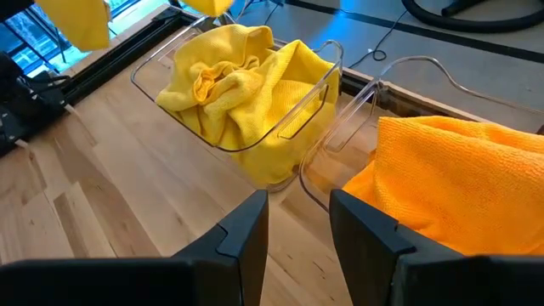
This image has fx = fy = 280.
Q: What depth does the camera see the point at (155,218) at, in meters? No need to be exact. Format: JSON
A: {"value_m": 0.36}
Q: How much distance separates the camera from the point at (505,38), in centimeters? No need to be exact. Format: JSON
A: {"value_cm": 153}
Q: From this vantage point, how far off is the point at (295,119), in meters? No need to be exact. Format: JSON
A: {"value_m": 0.29}
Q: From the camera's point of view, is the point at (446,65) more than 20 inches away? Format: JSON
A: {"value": true}
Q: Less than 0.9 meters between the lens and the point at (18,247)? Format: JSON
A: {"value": true}
